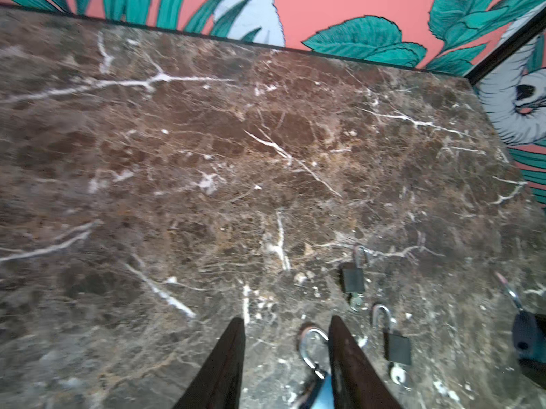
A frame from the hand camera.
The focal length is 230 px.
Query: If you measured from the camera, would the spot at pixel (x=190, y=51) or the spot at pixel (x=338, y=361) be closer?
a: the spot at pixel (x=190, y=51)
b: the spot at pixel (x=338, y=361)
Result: b
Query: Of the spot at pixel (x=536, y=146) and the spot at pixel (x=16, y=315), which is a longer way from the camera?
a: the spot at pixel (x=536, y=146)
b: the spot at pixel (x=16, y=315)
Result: a
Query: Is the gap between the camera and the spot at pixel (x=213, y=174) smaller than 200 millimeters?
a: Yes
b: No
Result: b
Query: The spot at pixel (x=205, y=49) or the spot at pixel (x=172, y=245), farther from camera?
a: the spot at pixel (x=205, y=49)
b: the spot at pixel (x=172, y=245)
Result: a
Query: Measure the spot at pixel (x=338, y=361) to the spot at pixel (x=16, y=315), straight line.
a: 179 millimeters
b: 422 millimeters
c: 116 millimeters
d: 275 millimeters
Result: d
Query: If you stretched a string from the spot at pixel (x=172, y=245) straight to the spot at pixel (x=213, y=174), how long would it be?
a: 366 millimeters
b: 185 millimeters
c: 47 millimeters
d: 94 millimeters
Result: d
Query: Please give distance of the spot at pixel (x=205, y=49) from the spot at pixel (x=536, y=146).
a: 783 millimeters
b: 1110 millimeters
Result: a
